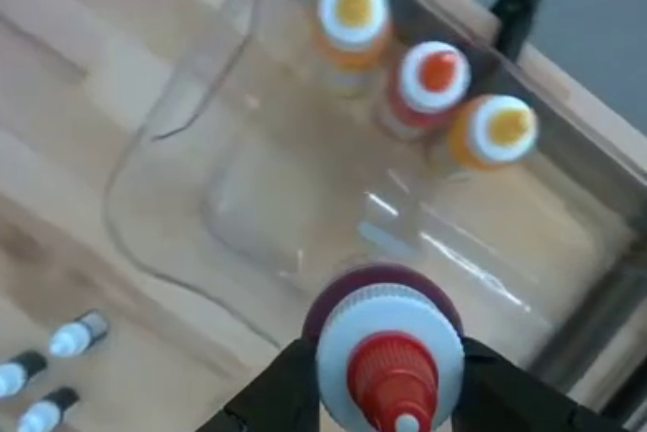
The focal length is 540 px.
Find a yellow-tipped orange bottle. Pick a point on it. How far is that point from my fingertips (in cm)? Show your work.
Where the fingertips would meet: at (394, 369), depth ≈ 10.9 cm
Yellow-tipped orange bottle: at (354, 5), depth ≈ 21.4 cm
Ahead = object depth − fingertip depth = 21.4 − 10.9 = 10.5 cm
Right of the fingertips ≈ -0.5 cm
Down from the fingertips ≈ -12.7 cm
Total distance = √(ahead² + right² + down²) = √(10.5² + (-0.5)² + (-12.7)²) = 16.5 cm
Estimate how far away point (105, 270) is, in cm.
33.0
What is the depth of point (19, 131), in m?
0.319
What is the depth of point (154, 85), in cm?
31.6
